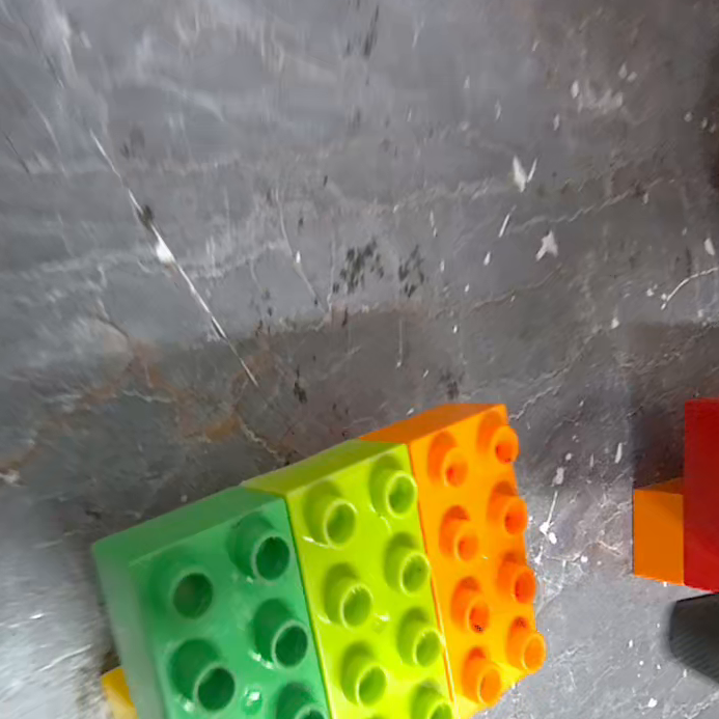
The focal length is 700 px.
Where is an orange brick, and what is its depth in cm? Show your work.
Location: (658, 501)
Edges: (658, 485), (658, 580)
Apparent size = 580 − 485 = 95 px
True size ≈ 3.4 cm
Distance = focal length × true size ÷ apparent size = 700 × 3.4 ÷ 95 = 25.1 cm
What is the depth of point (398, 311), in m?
0.196
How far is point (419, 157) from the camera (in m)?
0.198
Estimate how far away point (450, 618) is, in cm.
15.3
